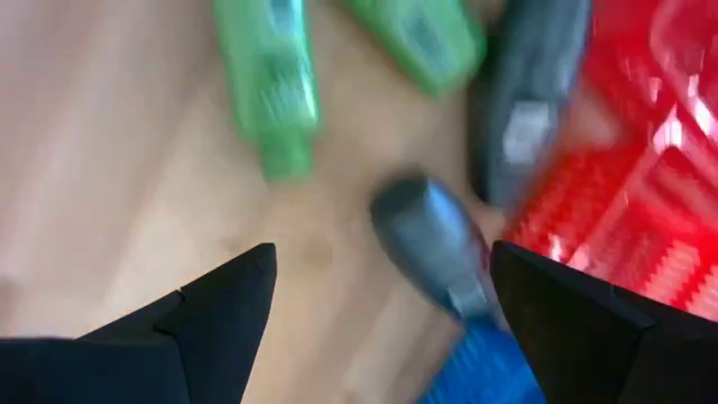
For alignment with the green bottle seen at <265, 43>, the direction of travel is left.
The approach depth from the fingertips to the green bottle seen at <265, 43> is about 5.0 cm.
